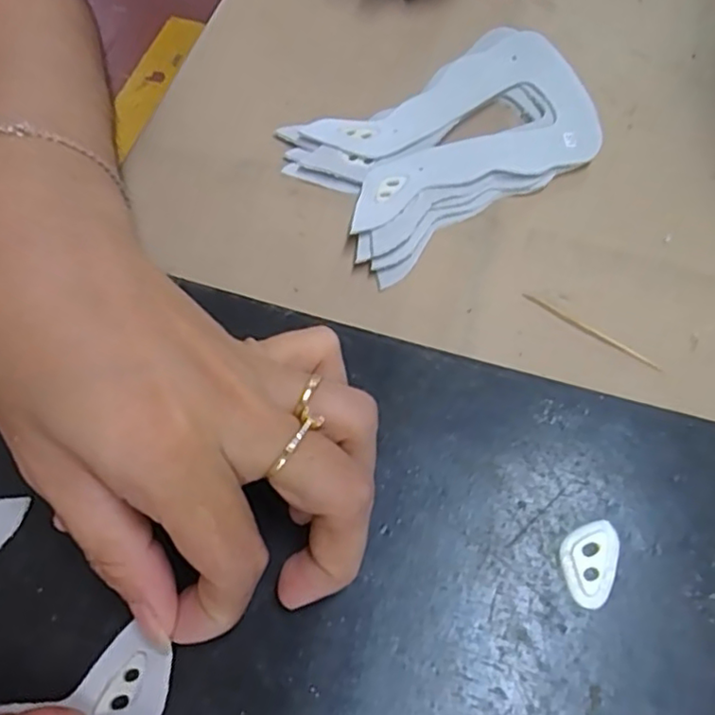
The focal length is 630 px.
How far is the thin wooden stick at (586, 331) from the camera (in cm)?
25.1
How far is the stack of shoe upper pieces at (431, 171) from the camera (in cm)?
28.6
